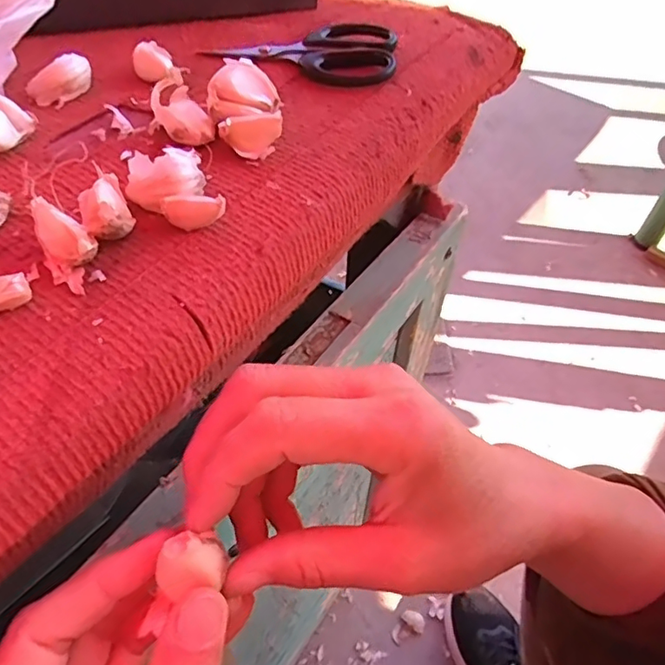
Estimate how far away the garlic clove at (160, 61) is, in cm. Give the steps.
Edges: (137, 44), (182, 83)
Actual span across the view ~ 3.2 cm
Span in pixels = sqrt((182 - 137)**2 + (83 - 44)**2) = 60 px
Focal length ~ 550 px
Depth = focal length * actual span / span in pixels = 550 * 3.2 / 60 = 29.3 cm
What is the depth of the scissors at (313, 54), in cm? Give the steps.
Edges: (200, 53), (393, 53)
Actual span across the view ~ 10.9 cm
Span in pixels = 393 - 200 = 193 px
Depth = focal length * actual span / span in pixels = 550 * 10.9 / 193 = 31.1 cm
